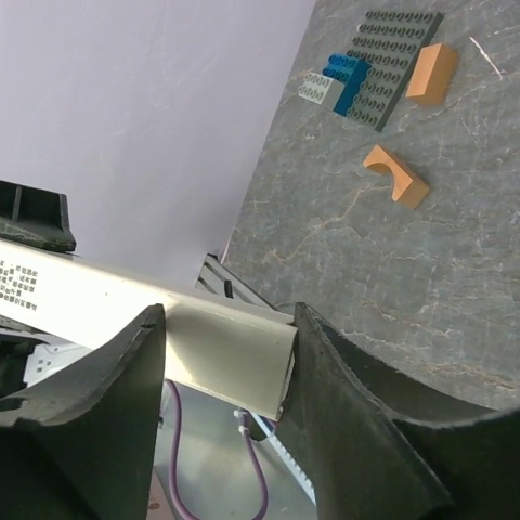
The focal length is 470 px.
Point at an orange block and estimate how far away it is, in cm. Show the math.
Pixel: (437, 62)
Opposite edges: (415, 68), (450, 80)
Apparent size = sqrt((450 - 415)**2 + (80 - 68)**2) = 37 px
True size ~ 3.4 cm
Distance = focal length * true size / apparent size = 470 * 3.4 / 37 = 43.2 cm
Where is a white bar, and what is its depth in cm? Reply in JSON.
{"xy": [229, 336], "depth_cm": 13.6}
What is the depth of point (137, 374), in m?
0.096
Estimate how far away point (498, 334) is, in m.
0.339
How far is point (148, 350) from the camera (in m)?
0.110
